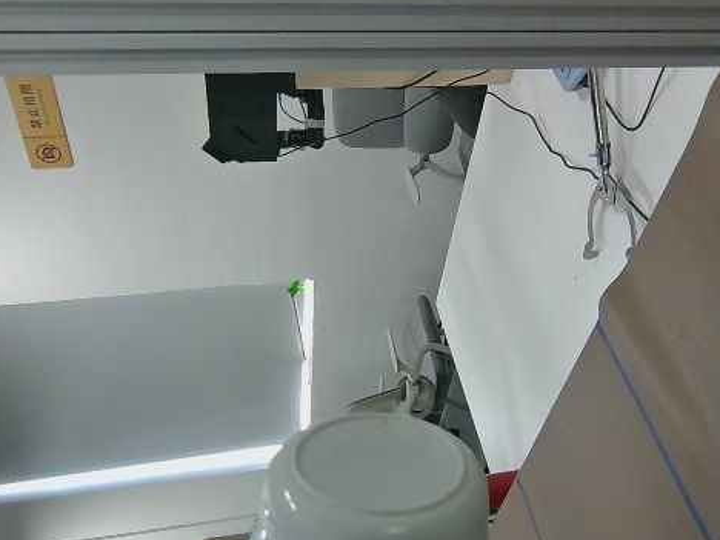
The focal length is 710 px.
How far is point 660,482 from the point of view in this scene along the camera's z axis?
74.6cm

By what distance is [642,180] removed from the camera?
0.918 m

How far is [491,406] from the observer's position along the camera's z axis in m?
1.528

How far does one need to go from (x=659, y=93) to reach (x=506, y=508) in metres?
0.722

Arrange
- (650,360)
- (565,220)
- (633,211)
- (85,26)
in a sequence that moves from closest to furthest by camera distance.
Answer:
(85,26)
(650,360)
(633,211)
(565,220)

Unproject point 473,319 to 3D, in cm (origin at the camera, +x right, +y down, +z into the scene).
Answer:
(25.6, 11.2, 160.1)

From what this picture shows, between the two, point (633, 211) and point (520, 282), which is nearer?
point (633, 211)

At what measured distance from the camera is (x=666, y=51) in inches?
21.34

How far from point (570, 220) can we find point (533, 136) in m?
0.189

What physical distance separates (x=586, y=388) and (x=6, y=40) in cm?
73.3

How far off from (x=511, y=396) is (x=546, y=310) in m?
0.264

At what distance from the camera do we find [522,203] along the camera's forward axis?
128.8 cm

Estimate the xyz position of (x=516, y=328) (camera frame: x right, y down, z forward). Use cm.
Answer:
(30.2, 11.3, 136.4)

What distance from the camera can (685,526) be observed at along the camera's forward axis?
2.322 ft

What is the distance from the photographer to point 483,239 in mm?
1496

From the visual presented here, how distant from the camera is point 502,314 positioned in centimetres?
143.0

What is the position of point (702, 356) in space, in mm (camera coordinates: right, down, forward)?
(326, 82, 663)

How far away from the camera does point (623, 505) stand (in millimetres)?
825

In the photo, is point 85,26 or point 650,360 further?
point 650,360

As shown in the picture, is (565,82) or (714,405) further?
(565,82)

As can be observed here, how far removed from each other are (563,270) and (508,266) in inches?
9.04

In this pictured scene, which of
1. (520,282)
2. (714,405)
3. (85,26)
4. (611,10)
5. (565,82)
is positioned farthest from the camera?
(520,282)

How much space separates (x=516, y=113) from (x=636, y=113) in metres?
0.386
